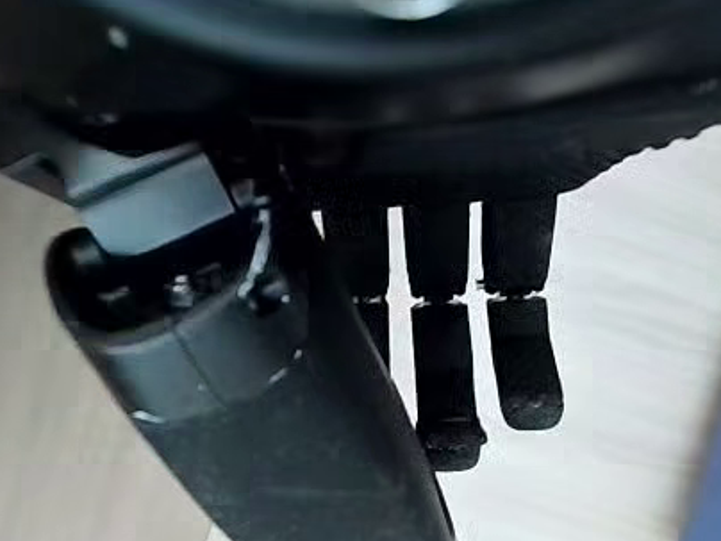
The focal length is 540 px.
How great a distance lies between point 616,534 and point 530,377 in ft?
0.881

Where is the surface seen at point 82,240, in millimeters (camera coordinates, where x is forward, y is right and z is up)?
(61, -31, 3)

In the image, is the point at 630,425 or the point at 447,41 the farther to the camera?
the point at 630,425

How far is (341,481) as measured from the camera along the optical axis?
67mm

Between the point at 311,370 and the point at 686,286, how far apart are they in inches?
13.11

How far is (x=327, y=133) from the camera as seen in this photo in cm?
6.9

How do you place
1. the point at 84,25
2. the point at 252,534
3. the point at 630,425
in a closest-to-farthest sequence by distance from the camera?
1. the point at 84,25
2. the point at 252,534
3. the point at 630,425

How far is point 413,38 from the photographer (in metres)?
0.053

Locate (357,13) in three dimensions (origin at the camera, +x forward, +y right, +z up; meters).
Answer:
(0.052, 0.000, 0.023)

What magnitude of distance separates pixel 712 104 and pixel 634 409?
12.08 inches

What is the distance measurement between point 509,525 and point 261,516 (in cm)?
31.1

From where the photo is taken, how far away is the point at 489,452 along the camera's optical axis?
0.333 meters

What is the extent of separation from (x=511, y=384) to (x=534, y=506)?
0.786 feet

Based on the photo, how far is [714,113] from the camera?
0.228ft

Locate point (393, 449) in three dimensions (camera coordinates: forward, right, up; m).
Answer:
(0.070, 0.004, -0.024)

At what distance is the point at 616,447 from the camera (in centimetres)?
32.5

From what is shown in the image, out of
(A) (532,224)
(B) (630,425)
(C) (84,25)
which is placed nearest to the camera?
(C) (84,25)

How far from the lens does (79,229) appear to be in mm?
62

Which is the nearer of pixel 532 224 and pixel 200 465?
pixel 200 465

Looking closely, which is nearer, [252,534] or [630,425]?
[252,534]

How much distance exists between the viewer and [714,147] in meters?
0.329

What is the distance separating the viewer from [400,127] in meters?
0.065

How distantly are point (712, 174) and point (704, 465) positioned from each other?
0.180m
